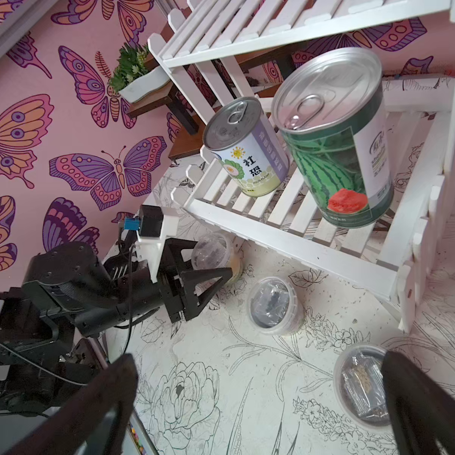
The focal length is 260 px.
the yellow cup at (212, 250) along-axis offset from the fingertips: 28.4 centimeters
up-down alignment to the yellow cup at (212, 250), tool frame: Down: 13.0 centimeters
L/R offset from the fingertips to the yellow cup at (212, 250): Left: 8.0 centimeters
